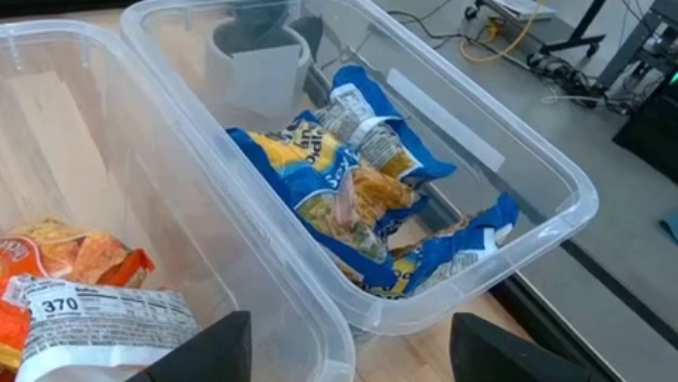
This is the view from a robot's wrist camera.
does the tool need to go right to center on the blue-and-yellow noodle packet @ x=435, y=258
Yes.
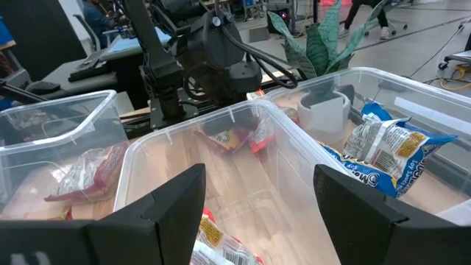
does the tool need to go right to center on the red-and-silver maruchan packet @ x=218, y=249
No.
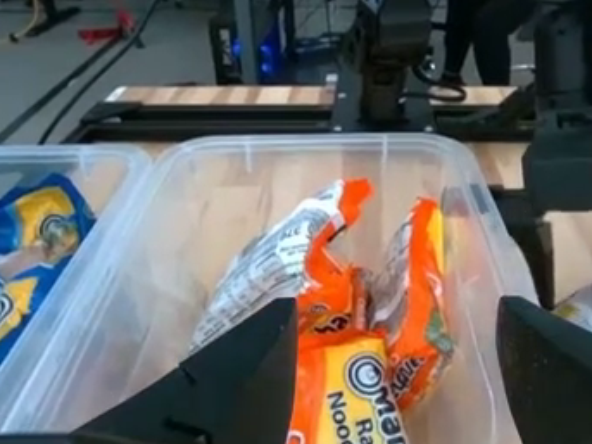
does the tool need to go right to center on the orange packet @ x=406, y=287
Yes.
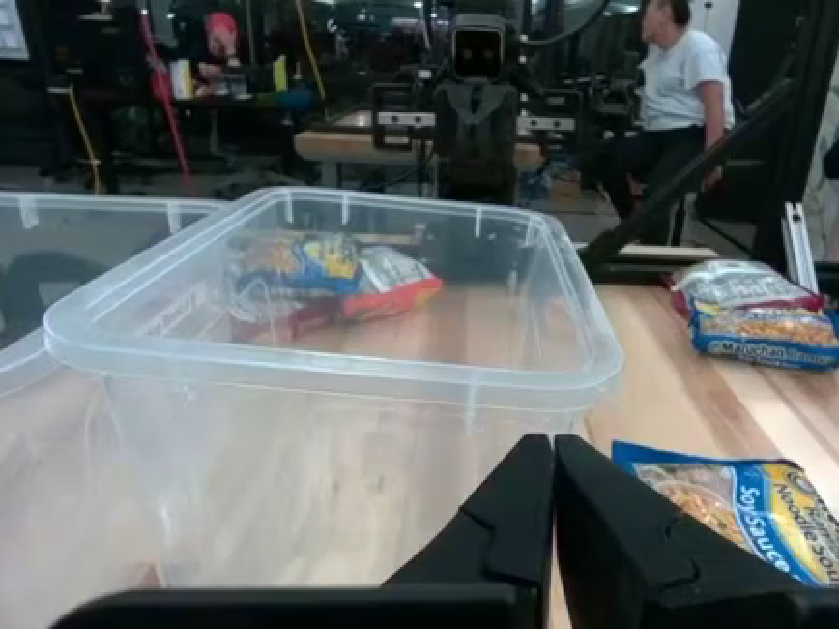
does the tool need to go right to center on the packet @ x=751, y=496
Yes.
